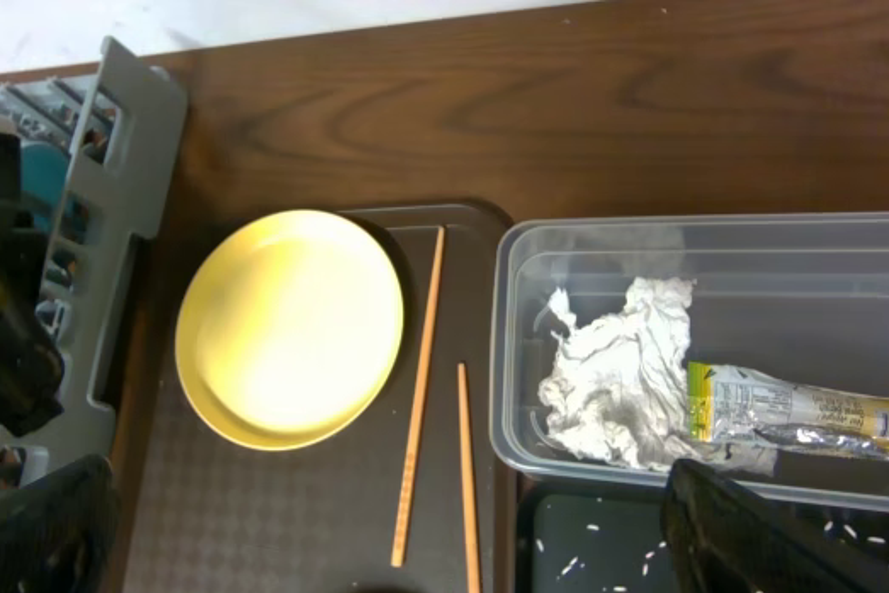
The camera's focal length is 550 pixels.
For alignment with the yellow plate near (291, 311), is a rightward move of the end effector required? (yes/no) No
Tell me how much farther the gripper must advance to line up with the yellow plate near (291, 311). About 0.322 meters
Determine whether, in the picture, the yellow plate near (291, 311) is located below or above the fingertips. Above
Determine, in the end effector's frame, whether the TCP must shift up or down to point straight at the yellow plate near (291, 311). Down
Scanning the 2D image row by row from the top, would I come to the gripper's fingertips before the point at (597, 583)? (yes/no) Yes
